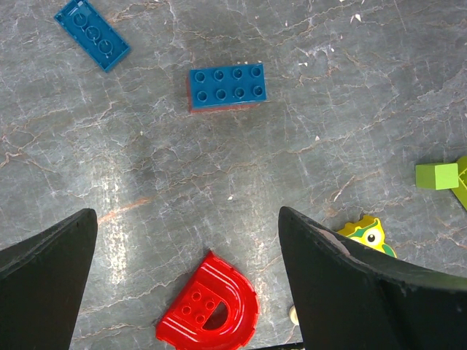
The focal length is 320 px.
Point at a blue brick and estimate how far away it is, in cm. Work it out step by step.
Position in the image: (85, 25)
Edge pixels: (80, 44), (105, 21)
Size in the image = √((105 - 80)² + (44 - 21)²) = 34 px
True size ≈ 3.1 cm
Distance = focal length × true size / size in the image = 320 × 3.1 / 34 = 29.2 cm
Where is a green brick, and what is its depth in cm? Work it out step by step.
Position in the image: (437, 174)
Edge pixels: (437, 163), (437, 189)
Size in the image = 189 - 163 = 26 px
True size ≈ 2.5 cm
Distance = focal length × true size / size in the image = 320 × 2.5 / 26 = 30.8 cm
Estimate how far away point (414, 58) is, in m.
0.322
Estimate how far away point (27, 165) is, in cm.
29.1
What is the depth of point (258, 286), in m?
0.321
